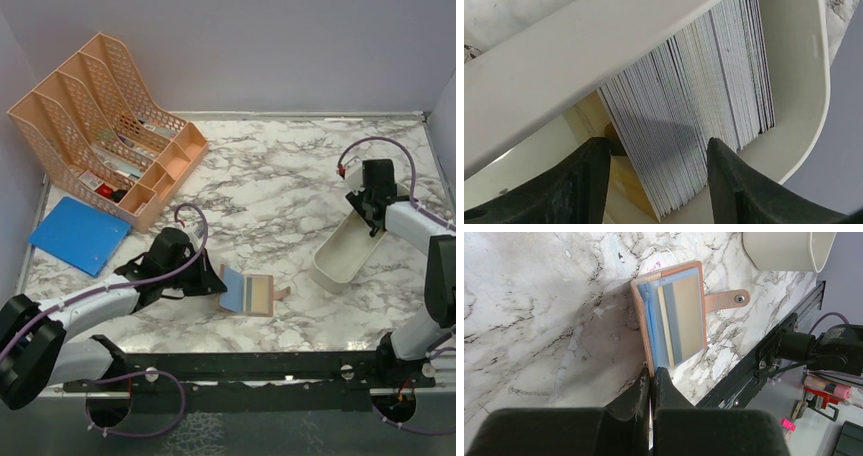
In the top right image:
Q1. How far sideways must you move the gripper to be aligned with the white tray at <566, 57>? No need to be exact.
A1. 29 millimetres to the left.

